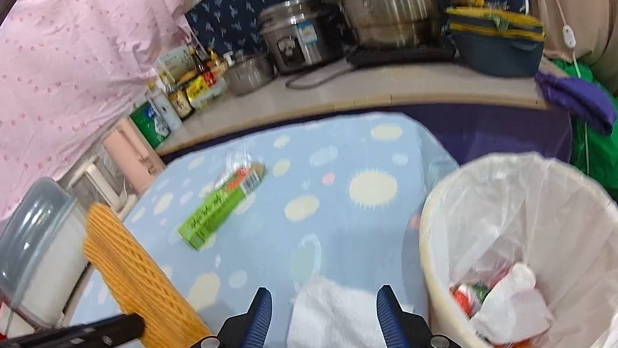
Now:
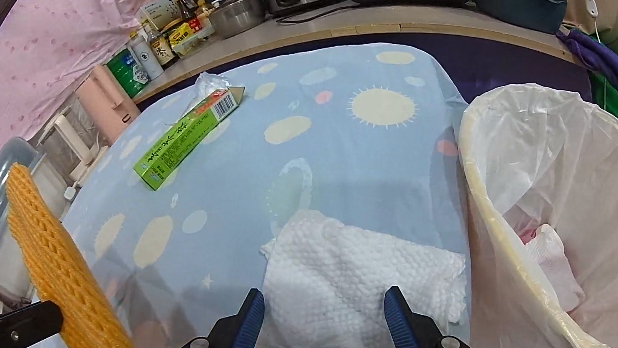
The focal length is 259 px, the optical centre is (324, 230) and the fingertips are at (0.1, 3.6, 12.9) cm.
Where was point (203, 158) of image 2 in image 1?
[237, 228]
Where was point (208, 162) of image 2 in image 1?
[242, 231]
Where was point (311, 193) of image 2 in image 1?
[320, 262]
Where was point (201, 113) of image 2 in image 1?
[232, 189]
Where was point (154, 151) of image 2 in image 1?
[195, 218]
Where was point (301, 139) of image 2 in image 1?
[312, 218]
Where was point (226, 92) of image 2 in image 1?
[251, 170]
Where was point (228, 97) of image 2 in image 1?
[253, 174]
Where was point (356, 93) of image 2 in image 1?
[353, 176]
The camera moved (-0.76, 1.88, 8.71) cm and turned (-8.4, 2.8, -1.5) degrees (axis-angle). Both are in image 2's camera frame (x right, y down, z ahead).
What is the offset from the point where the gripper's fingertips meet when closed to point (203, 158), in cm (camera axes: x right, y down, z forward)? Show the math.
Same point in image 1: (237, 228)
Lens distortion: too large to triangulate
Depth by eye ≈ 24.2 cm
Right of the camera ≈ -12.6 cm
Down from the camera ≈ -7.4 cm
Offset = (right, down, depth) - fingertips = (-12.6, -7.4, 24.2) - (0.1, 3.6, 12.9) = (-12.7, -11.0, 11.3) cm
Between the fingers? no
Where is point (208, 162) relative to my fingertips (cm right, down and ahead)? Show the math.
Same point in image 1: (242, 231)
Lens distortion: too large to triangulate
Depth by eye ≈ 23.5 cm
Right of the camera ≈ -11.6 cm
Down from the camera ≈ -6.8 cm
Offset = (right, down, depth) - fingertips = (-11.6, -6.8, 23.5) - (0.1, 3.6, 12.9) = (-11.7, -10.4, 10.6) cm
Between the fingers? no
